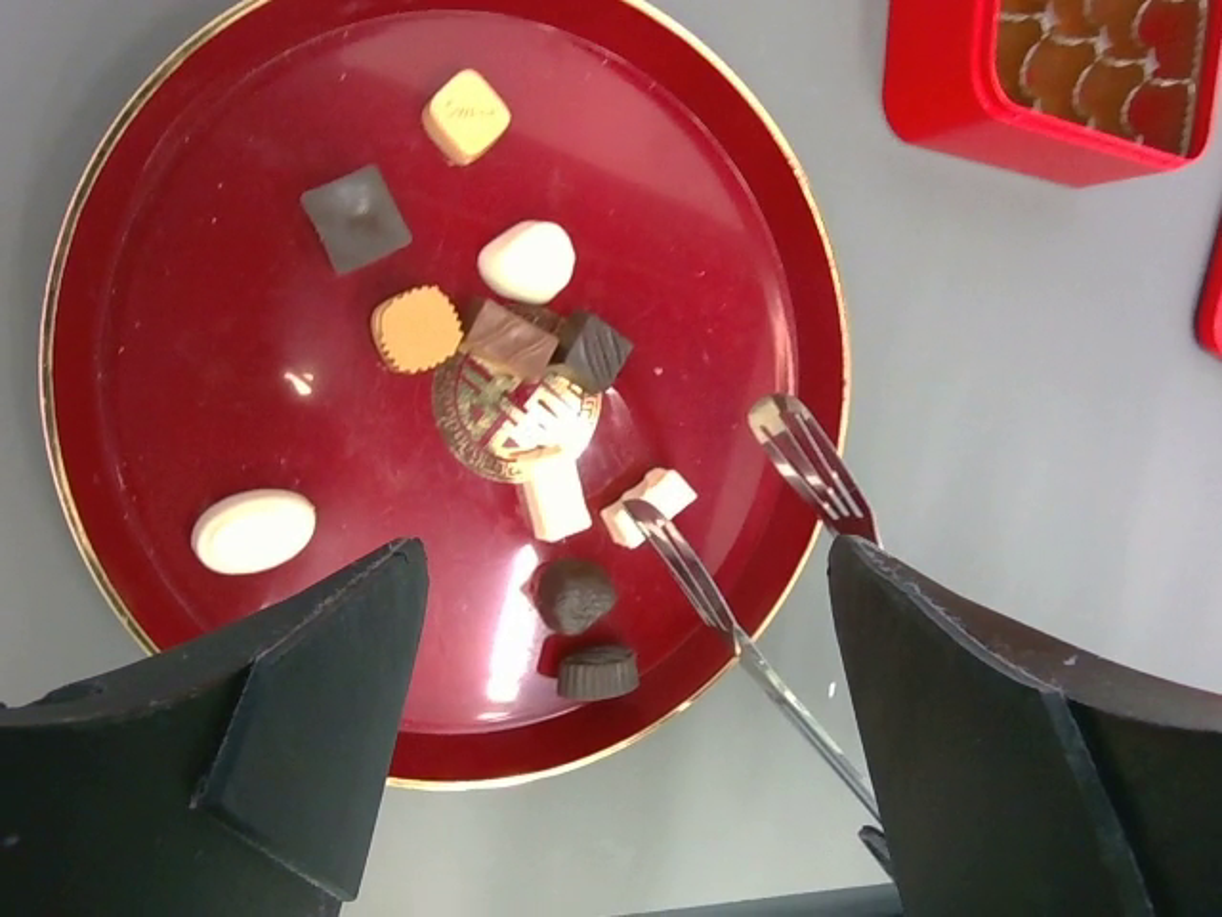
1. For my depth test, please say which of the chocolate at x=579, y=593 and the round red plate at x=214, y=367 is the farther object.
The chocolate.
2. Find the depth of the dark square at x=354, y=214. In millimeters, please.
Approximately 242mm.
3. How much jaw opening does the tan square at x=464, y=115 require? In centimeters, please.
Approximately 2.8cm.
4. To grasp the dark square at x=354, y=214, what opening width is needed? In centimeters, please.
Approximately 2.7cm.
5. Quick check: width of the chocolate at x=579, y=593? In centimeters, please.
Approximately 3.1cm.
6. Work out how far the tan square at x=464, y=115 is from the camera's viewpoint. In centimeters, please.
Approximately 26.1cm.
